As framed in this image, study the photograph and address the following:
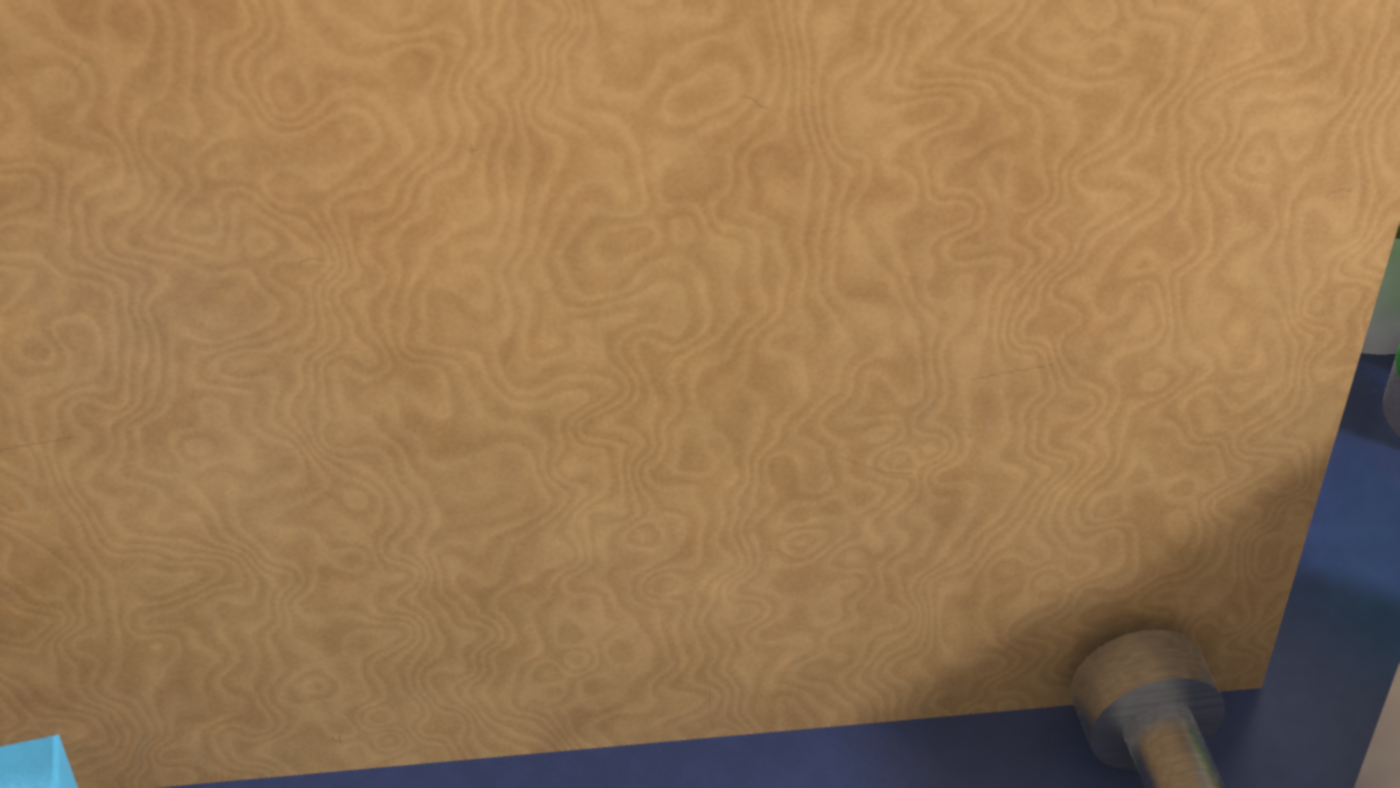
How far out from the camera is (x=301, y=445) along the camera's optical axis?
1.133 ft

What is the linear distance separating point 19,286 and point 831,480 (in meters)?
0.16

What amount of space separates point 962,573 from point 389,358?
0.13 meters

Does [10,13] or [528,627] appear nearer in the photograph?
[10,13]

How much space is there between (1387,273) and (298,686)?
1.026ft

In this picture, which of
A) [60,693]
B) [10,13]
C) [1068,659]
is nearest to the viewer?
[10,13]

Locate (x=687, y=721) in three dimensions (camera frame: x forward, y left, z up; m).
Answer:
(0.410, 0.003, -0.074)

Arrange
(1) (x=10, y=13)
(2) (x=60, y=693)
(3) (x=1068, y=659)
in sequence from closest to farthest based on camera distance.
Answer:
(1) (x=10, y=13), (2) (x=60, y=693), (3) (x=1068, y=659)

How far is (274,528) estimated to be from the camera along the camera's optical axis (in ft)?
1.18

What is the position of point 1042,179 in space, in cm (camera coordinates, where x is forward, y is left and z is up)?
(32.5, -6.1, 3.8)

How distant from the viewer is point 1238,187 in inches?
13.02

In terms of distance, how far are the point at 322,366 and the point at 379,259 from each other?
2.7cm

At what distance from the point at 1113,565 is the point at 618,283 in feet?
0.44

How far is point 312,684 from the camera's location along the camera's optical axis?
0.39m

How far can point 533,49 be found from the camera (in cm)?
29.7

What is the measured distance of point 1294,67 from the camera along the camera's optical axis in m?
0.32

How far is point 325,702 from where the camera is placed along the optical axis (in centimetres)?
39.2

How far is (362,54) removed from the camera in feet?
0.96

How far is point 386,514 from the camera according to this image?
1.178 feet

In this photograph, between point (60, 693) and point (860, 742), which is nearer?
point (60, 693)

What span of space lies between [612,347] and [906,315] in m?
0.06

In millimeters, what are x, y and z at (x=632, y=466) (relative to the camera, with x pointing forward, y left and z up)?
(358, 13, -14)
